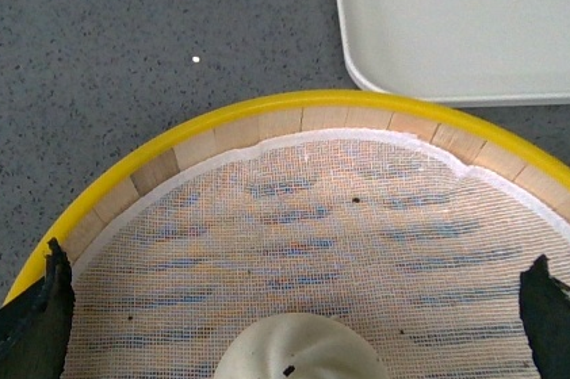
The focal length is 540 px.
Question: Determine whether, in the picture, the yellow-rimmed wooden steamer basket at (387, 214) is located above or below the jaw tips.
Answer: Above.

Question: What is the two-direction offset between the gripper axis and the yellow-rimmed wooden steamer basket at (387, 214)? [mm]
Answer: Right by 51 millimeters and down by 56 millimeters.

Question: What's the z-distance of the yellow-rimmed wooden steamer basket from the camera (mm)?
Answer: 222 millimeters.

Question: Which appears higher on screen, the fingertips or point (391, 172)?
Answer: Point (391, 172).

